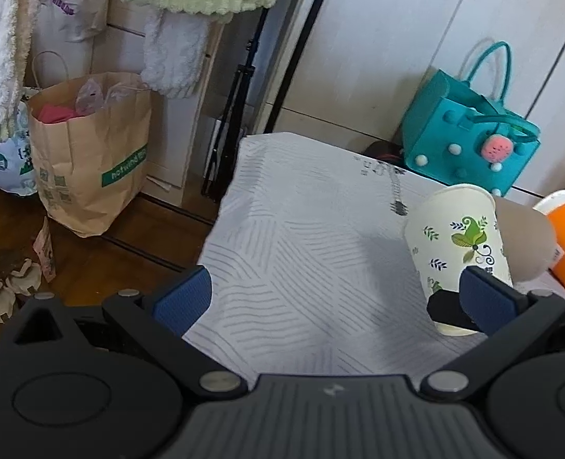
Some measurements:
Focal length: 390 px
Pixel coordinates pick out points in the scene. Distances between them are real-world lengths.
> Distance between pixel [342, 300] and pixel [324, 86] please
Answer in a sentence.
The segment joining pixel [342, 300] and pixel [324, 86] has a length of 74.0 centimetres.
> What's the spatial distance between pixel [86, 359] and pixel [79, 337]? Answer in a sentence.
Pixel [86, 359] and pixel [79, 337] are 0.9 centimetres apart.
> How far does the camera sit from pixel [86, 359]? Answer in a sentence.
The camera's distance to pixel [86, 359] comes out to 6.6 centimetres.
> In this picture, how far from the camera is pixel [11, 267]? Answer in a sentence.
The range from the camera to pixel [11, 267] is 83.2 centimetres.
